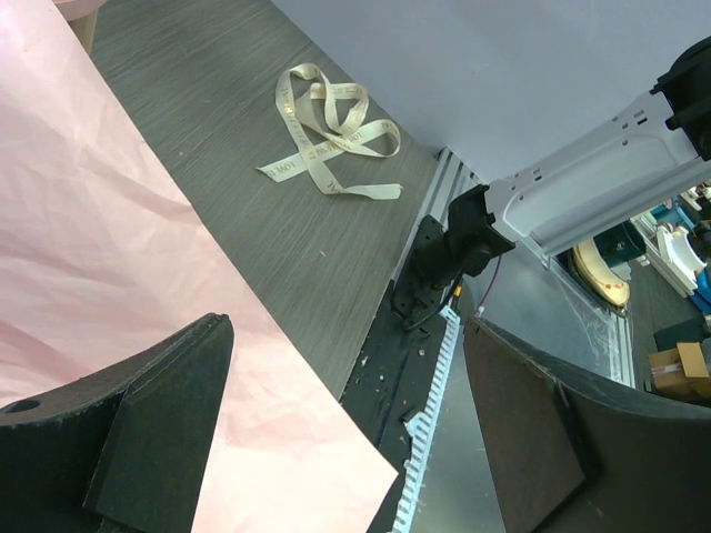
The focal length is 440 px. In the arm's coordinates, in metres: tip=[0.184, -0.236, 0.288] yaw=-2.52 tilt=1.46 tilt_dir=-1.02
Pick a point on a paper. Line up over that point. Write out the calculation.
Paper: pixel (112, 263)
Spot straight below the gripper: (159, 446)
Error right in the image ≈ -0.073 m
Error up in the image ≈ 0.093 m
Image right, in the arm's axes = (cos(yaw), sin(yaw)) = (cos(-2.52), sin(-2.52)) = (-0.813, -0.582)
Image up, in the arm's axes = (-sin(yaw), cos(yaw)) = (0.582, -0.813)
Move = error right · image right + error up · image up = -0.073 · (-0.813, -0.582) + 0.093 · (0.582, -0.813) = (0.113, -0.033) m
Goal = tip + move = (0.184, -0.236) + (0.113, -0.033) = (0.297, -0.269) m
Length of the move = √(0.113² + (-0.033)²) = 0.118 m
Lined up before moving (within 0.02 m)? 0.118 ≥ 0.02, so no
